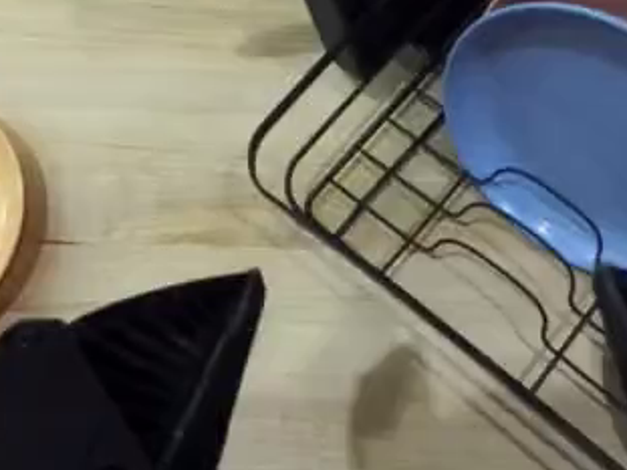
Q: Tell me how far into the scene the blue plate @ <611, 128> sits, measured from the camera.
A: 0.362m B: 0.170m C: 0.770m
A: A: 0.362m
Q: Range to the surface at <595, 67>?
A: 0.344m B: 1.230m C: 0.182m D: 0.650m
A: A: 0.344m
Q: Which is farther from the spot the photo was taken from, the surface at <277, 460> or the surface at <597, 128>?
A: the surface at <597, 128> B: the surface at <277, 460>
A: B: the surface at <277, 460>
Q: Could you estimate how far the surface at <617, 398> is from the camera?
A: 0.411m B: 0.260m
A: A: 0.411m
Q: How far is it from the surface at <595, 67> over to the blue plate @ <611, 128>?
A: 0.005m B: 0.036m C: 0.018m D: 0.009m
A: B: 0.036m
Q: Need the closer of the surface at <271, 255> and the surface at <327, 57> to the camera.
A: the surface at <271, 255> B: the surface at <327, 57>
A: B: the surface at <327, 57>
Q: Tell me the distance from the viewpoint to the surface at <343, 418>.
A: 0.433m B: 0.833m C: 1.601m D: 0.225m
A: A: 0.433m
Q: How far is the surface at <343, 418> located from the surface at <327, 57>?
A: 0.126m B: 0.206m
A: B: 0.206m
